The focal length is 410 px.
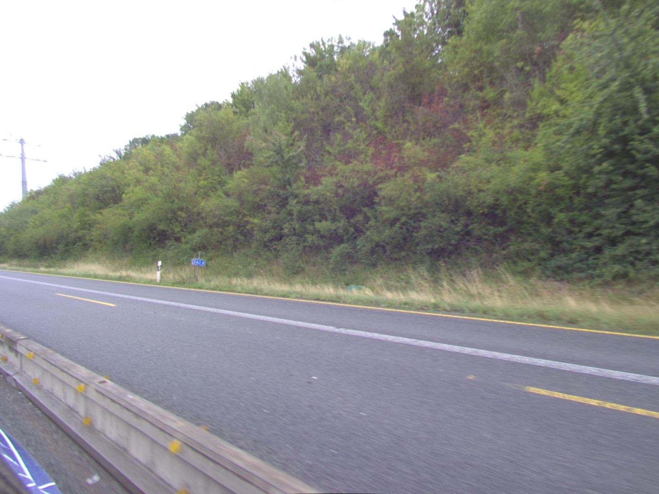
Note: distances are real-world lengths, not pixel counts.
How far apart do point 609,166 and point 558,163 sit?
154 cm

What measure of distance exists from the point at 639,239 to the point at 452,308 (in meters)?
4.69

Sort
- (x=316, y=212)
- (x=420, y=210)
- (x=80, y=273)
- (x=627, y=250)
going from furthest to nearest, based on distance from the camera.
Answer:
(x=80, y=273) → (x=316, y=212) → (x=420, y=210) → (x=627, y=250)

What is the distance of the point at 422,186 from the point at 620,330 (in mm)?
8349

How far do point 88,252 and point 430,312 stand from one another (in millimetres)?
36164

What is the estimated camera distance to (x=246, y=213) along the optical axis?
20922 mm

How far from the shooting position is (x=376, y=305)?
1086 centimetres

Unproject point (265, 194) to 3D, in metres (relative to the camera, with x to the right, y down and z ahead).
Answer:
(-3.16, -2.56, 20.49)

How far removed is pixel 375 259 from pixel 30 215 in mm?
61966

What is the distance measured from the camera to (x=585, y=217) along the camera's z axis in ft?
33.9

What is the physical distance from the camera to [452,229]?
41.8 feet

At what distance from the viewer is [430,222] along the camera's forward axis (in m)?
13.1

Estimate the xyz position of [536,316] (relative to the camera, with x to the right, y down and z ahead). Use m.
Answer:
(4.23, 1.39, 8.33)

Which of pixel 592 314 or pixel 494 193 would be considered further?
pixel 494 193

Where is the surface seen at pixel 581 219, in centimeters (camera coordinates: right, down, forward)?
(658, -70, 1055)

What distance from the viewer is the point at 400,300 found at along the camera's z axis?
10.8 m

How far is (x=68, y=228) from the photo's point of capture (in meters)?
38.1

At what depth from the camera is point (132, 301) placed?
1321 cm

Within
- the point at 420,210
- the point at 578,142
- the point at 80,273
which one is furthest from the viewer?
the point at 80,273

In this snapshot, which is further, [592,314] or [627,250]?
[627,250]

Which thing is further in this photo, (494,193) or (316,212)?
(316,212)

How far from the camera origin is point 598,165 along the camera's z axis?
10.2 metres

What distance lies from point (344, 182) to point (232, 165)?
1264 cm
